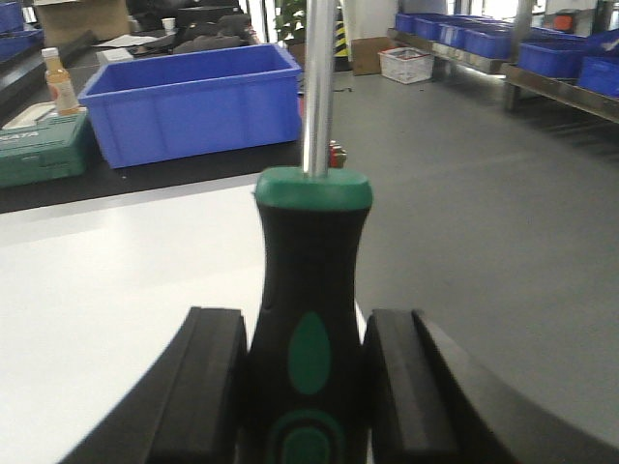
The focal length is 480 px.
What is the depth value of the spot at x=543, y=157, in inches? That's 108.2 inches.
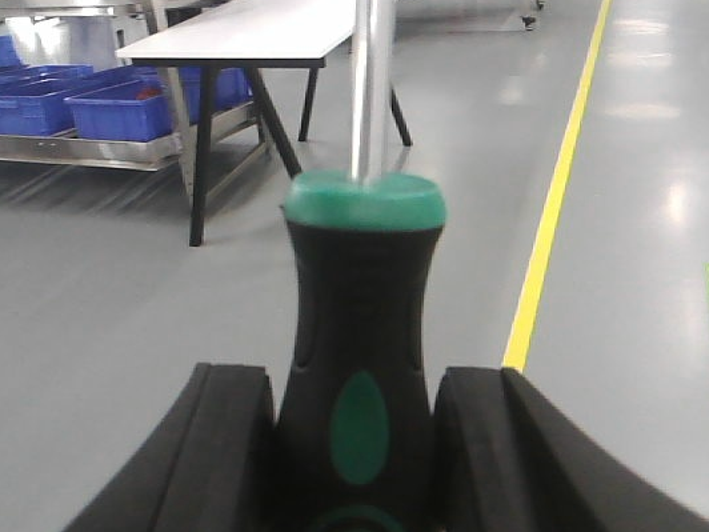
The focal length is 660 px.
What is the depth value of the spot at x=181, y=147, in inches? That's 94.9 inches.
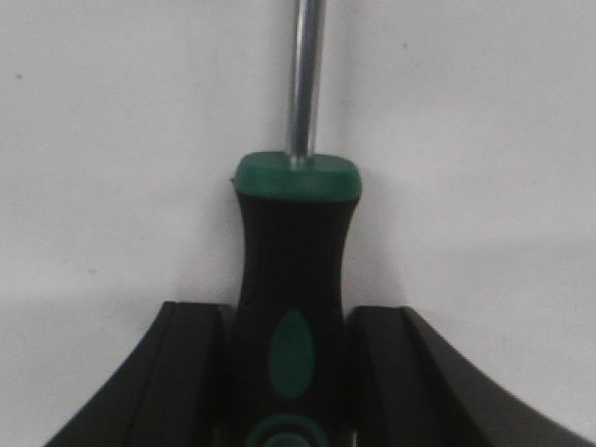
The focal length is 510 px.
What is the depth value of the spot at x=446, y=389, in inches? That's 3.1 inches.
